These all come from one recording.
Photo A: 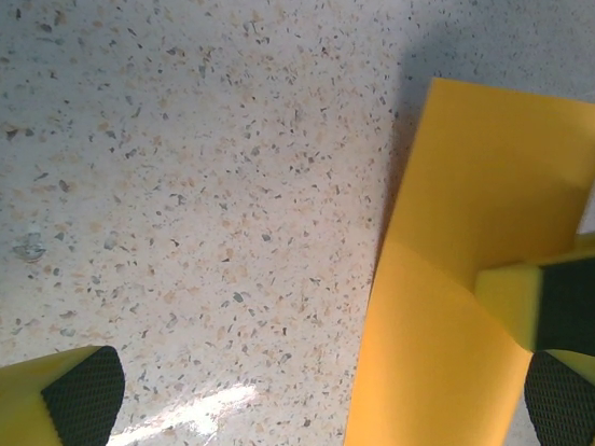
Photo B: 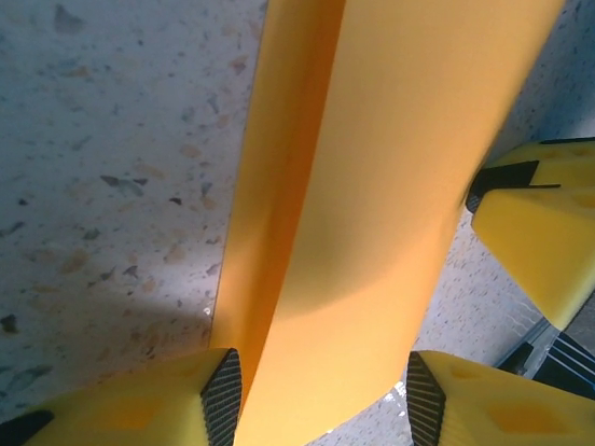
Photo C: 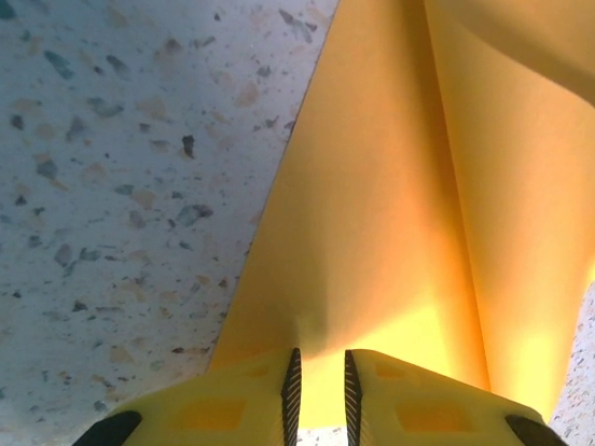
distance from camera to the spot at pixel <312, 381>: 0.10 metres
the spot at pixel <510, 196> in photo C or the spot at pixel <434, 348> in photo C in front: the spot at pixel <510, 196> in photo C
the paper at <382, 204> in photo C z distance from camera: 0.09 metres
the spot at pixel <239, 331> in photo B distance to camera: 0.10 metres
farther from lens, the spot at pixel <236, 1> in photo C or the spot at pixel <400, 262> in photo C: the spot at pixel <400, 262> in photo C
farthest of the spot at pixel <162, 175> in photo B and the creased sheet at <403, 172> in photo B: the creased sheet at <403, 172> in photo B
